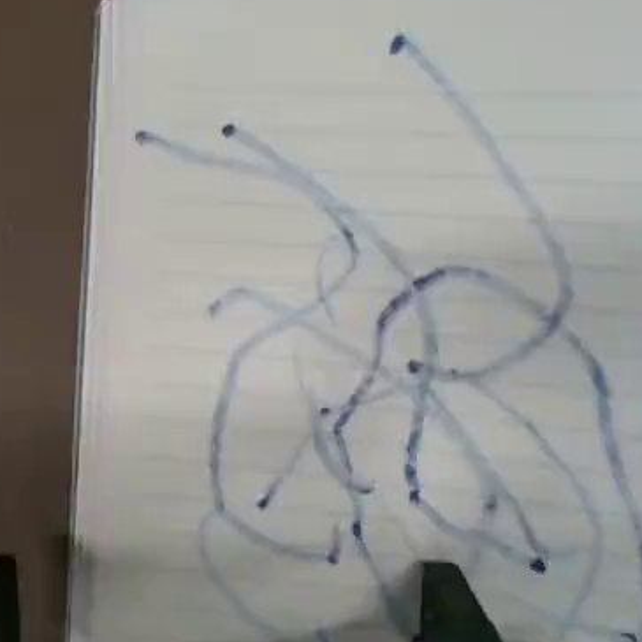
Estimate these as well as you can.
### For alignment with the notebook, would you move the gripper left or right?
right

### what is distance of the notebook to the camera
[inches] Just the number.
5.4

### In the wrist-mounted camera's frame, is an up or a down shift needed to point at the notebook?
up

